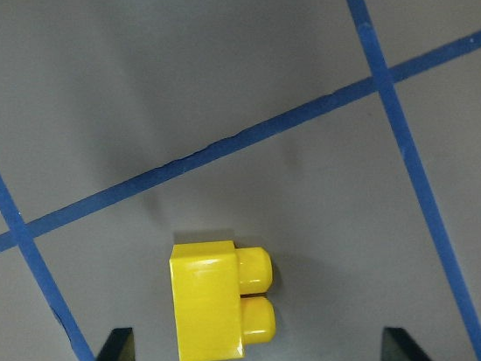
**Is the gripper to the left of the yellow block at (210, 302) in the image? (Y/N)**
N

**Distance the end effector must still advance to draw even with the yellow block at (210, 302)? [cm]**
6.2 centimetres

